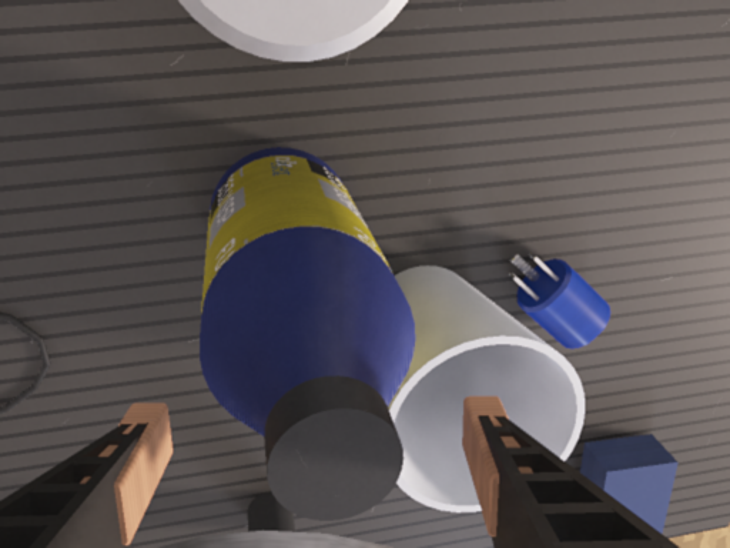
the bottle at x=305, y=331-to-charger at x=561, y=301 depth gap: 0.146 metres
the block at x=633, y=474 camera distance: 0.369 metres
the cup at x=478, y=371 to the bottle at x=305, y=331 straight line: 0.174 metres
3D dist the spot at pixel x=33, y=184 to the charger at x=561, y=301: 0.233 metres
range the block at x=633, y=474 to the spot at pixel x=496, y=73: 0.229 metres
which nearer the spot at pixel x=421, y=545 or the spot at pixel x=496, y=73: the spot at pixel x=496, y=73
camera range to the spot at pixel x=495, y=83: 0.294 metres
